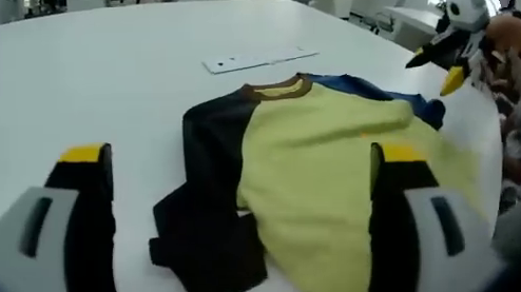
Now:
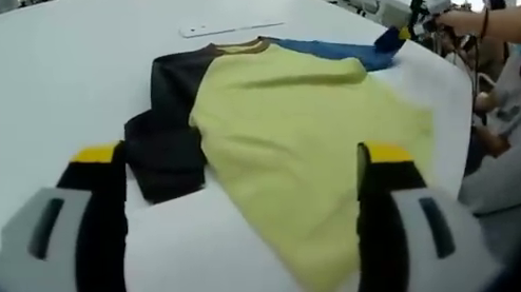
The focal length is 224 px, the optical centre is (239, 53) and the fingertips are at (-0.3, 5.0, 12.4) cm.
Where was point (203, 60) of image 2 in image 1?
[241, 111]
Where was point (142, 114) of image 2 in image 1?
[177, 190]
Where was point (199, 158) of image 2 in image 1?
[257, 249]
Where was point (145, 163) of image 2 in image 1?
[187, 260]
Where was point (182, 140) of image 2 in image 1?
[233, 228]
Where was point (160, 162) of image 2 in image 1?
[206, 259]
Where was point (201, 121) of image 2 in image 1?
[252, 198]
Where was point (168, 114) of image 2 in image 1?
[207, 191]
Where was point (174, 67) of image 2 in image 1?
[210, 123]
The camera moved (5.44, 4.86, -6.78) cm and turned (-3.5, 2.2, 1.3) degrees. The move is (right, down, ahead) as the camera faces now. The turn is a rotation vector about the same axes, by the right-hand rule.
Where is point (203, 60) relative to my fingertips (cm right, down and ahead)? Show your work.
In image 1: (241, 111)
Lens distortion: small
Corrected for the turn = (241, 111) rotated by (3.5, -2.2, -1.3) degrees = (234, 97)
Shift in y = 97 - 60 = 37 px
Pixels from centre = 97 - 53 = 44 px
Depth = (focal length * move down - pixels from centre * move ahead) / shift = (224 * 4.86 - 44 * (-6.78)) / 37 = (1088.64 - (-298.32)) / 37 = 1386.96 / 37 = 37.5 cm
Right of the camera = (x - centre x) * depth / focal length = (203 - 239) * 37.5 / 224 = -6.0 cm
Down from the camera = (y - centre y) * depth / focal length = (60 - 53) * 37.5 / 224 = 1.2 cm
Offset = (right, down, depth) - fingertips = (-6.0, 1.2, 37.5) - (-0.3, 5.0, 12.4) = (-5.7, -3.8, 25.1) cm
Is that point where the fingertips would close? no
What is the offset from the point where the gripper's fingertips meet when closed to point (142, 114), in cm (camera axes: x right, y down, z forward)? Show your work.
In image 1: (177, 190)
Lens distortion: too large to triangulate
Depth: about 25.4 cm
Right of the camera: about -12.0 cm
Down from the camera: about 7.6 cm
Offset = (right, down, depth) - fingertips = (-12.0, 7.6, 25.4) - (-0.3, 5.0, 12.4) = (-11.7, 2.6, 13.0) cm
Is that point where the fingertips would close? no
